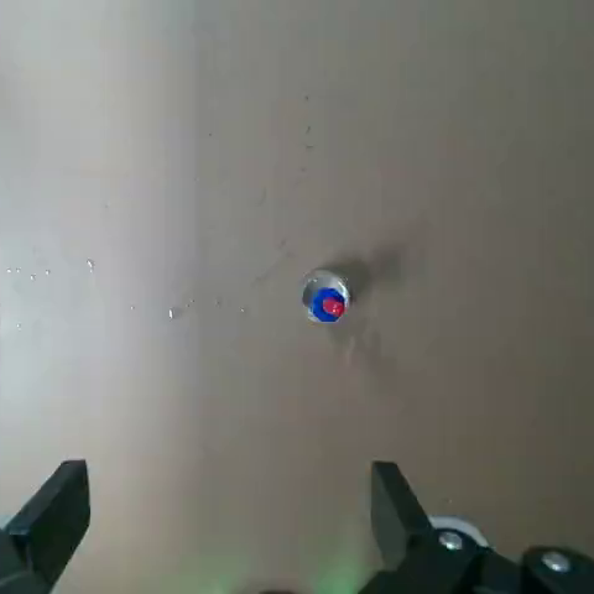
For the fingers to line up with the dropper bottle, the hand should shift 7.6 cm right.
